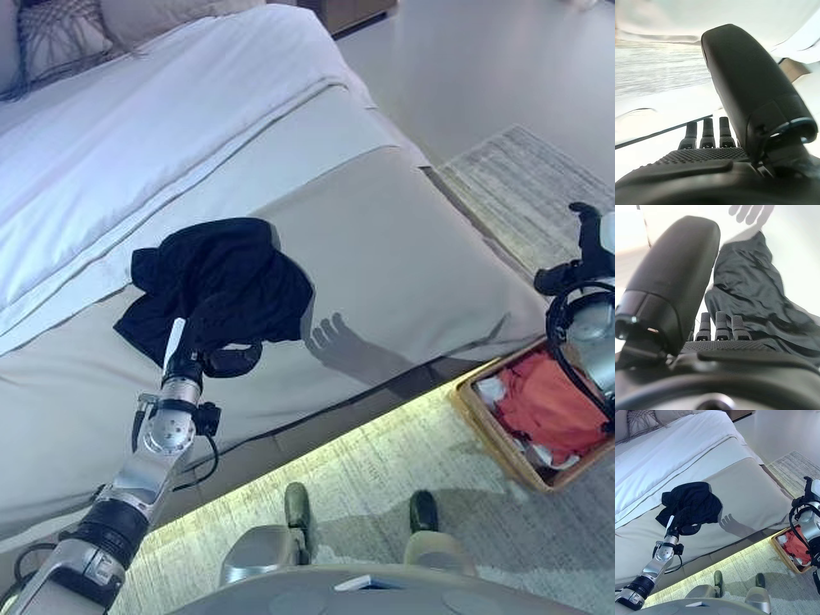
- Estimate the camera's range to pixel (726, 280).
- 45.8 cm
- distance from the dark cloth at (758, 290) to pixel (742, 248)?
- 11.8 cm
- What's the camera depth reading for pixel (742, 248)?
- 34.6 cm
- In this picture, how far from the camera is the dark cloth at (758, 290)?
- 36.5 cm
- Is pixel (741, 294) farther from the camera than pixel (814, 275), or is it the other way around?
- pixel (741, 294)
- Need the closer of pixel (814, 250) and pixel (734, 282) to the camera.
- pixel (814, 250)
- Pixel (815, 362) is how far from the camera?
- 33.5 cm
